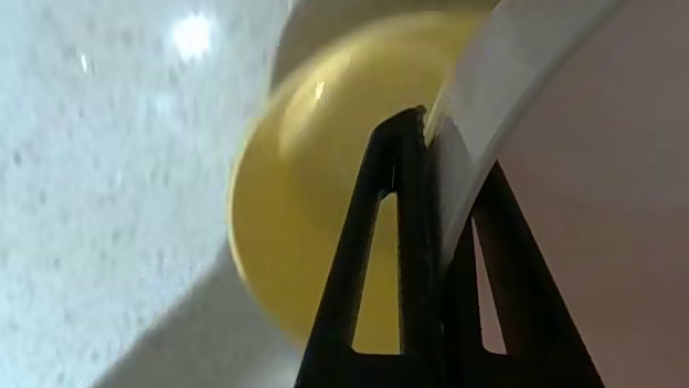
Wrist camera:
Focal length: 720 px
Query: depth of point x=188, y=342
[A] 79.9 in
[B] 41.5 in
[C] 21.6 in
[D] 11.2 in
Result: D
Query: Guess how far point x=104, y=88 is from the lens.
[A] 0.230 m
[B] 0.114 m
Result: A
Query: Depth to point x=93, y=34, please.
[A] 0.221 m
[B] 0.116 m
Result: A
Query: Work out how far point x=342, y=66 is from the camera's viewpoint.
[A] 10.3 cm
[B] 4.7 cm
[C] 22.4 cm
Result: C
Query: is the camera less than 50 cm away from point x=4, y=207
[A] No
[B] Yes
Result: B
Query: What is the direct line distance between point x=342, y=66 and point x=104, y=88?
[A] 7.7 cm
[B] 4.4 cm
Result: A
